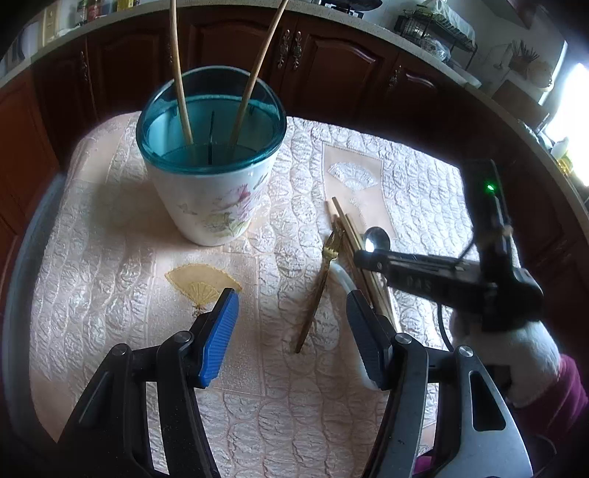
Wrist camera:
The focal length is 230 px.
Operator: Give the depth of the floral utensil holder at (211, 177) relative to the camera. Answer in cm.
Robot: 13.1 cm
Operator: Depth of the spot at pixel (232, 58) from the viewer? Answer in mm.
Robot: 571 mm
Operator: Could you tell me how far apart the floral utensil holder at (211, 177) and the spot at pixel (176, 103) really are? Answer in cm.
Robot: 10.6 cm
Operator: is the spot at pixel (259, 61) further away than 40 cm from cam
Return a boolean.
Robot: false
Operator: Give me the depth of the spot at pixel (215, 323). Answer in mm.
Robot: 86 mm
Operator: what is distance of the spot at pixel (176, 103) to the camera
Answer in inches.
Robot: 6.3 in
